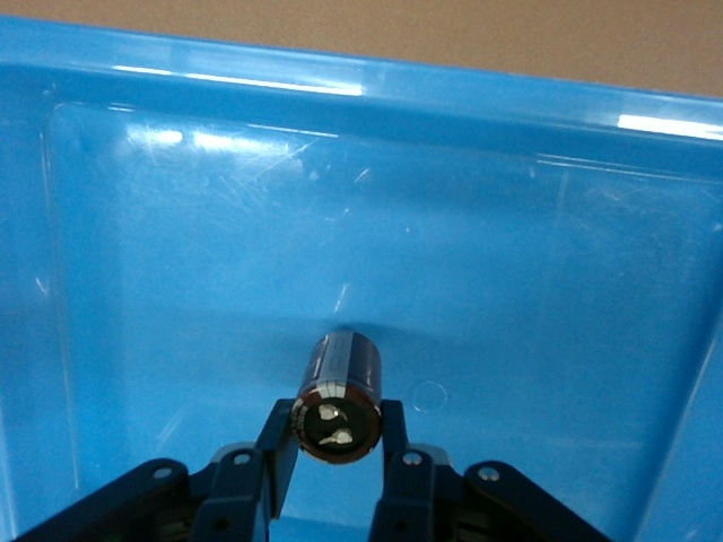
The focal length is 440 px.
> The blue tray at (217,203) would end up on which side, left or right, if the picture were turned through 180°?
right
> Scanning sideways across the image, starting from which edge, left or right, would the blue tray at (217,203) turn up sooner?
left
